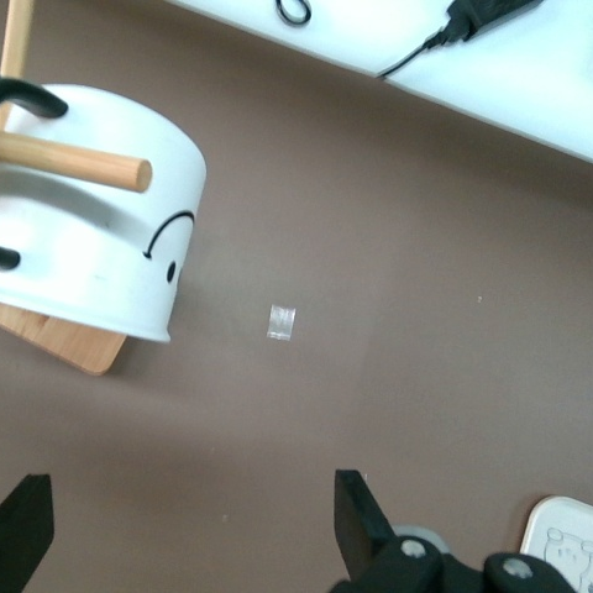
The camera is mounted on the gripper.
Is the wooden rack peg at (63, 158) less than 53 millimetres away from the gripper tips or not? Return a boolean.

false

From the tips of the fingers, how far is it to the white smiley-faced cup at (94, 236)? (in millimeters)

95

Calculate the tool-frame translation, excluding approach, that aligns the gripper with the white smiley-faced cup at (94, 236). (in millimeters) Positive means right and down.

(-38, -85)

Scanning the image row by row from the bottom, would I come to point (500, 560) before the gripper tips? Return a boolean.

true

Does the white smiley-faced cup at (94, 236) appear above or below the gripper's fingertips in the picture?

above

